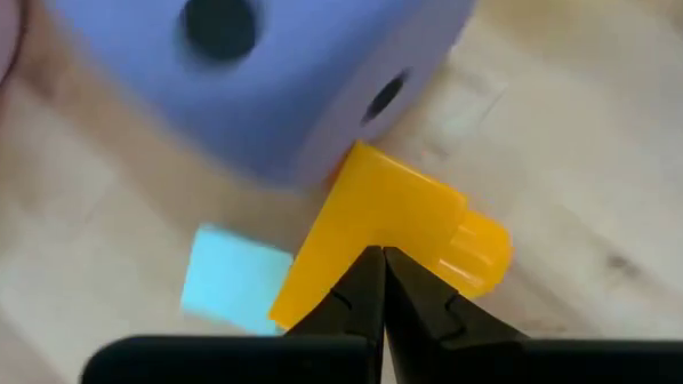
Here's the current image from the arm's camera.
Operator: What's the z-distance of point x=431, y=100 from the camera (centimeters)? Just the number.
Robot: 12.8
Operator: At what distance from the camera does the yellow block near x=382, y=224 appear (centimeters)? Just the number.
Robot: 10.8
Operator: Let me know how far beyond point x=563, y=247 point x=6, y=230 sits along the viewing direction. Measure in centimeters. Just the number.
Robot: 3.8
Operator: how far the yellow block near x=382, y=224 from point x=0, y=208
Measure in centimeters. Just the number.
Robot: 16.4
